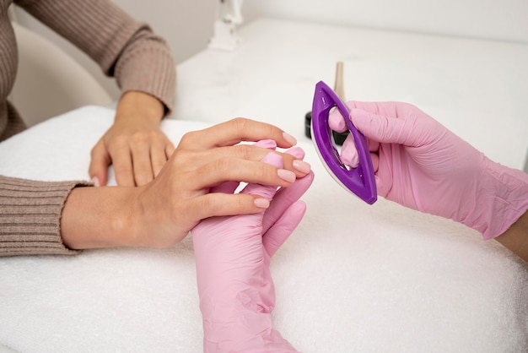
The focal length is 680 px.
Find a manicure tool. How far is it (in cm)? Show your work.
Location: (330, 151)
Edge pixels: (315, 85), (369, 203)
Span in the image = sqrt((369 - 315)^2 + (203 - 85)^2) = 130 px
Actual span ≈ 9.3 cm
Distance = focal length * actual span / span in the image = 680 * 9.3 / 130 = 48.6 cm
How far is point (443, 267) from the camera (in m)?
0.487
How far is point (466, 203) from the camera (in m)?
0.503
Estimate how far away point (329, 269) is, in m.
0.486
